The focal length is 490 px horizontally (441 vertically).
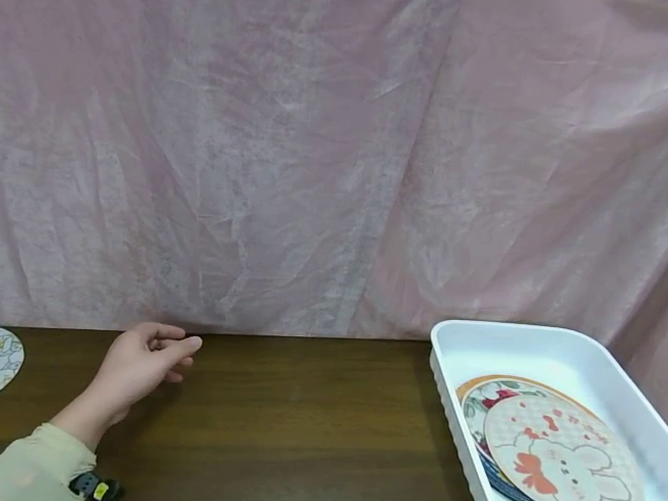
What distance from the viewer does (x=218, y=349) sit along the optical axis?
0.737 meters

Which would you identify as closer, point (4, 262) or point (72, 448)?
point (72, 448)

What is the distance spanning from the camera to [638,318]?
0.821 metres

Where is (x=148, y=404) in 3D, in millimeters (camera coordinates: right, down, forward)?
(-243, 224, 611)

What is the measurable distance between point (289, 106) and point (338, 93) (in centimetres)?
5.1

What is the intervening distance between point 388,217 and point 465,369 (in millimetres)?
288

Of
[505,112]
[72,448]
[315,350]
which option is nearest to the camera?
[72,448]

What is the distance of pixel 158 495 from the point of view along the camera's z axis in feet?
1.701

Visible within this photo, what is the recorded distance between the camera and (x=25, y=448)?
408 mm

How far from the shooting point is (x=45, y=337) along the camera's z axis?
27.42 inches

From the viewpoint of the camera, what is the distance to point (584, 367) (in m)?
0.753

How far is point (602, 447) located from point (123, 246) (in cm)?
66.5

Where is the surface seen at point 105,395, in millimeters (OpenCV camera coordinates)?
(-229, 161, 462)

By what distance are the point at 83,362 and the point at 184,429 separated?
0.690 feet

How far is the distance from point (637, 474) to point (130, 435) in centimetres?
60.5

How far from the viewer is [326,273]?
0.686 meters

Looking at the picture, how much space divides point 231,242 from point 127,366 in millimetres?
207

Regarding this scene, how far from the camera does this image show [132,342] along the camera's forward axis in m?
0.519

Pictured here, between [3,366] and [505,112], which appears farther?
[3,366]

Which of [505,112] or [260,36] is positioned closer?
[260,36]

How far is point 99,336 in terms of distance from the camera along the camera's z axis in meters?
0.741

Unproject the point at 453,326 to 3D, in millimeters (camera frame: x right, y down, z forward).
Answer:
(167, 120, 732)

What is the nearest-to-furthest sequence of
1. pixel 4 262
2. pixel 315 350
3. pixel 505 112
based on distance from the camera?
pixel 505 112, pixel 4 262, pixel 315 350
